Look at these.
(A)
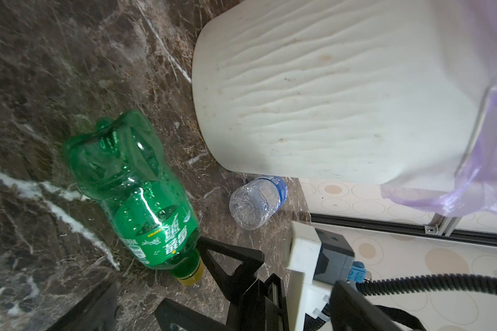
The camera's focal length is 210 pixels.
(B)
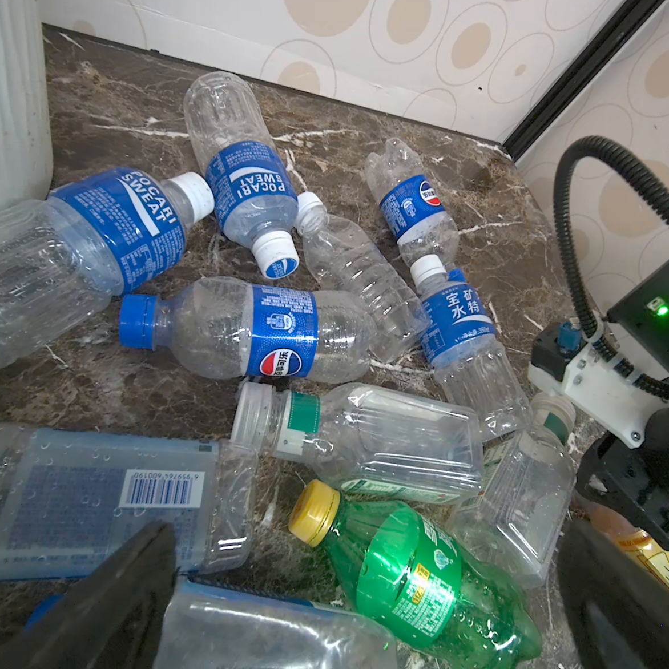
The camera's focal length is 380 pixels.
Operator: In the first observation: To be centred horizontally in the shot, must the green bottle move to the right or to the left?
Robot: Right.
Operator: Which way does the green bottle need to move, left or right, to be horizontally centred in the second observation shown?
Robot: Left.
